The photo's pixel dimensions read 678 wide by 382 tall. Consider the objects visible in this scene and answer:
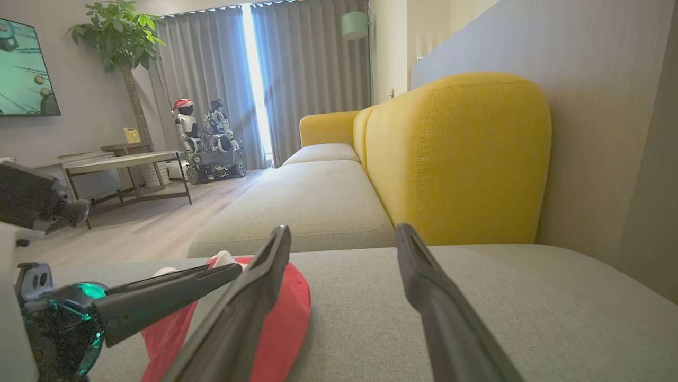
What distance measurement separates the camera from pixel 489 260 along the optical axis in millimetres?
410

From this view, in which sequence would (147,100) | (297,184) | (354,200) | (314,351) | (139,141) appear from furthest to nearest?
(147,100), (139,141), (297,184), (354,200), (314,351)

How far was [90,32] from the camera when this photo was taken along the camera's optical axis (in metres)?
2.492

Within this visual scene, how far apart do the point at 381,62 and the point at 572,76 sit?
2.543 meters

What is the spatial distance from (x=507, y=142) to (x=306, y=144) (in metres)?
2.647

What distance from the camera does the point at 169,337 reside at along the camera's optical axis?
0.208 meters

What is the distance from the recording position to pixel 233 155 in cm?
339.3

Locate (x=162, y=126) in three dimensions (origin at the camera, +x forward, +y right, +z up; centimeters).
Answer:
(365.7, -251.7, 122.1)

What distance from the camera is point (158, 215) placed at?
2.058 metres

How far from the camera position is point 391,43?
2107 millimetres

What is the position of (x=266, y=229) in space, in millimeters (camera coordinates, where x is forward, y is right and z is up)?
(678, -190, -46)

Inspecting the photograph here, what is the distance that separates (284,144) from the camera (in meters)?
3.779

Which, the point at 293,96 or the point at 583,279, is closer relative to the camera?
the point at 583,279

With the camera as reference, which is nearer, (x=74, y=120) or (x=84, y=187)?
(x=84, y=187)

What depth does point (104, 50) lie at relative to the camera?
2617 mm

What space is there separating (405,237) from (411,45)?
1935 millimetres

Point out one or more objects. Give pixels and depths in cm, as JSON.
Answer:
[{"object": "garment", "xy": [280, 319], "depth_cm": 23.6}]

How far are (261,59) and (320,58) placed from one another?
785mm
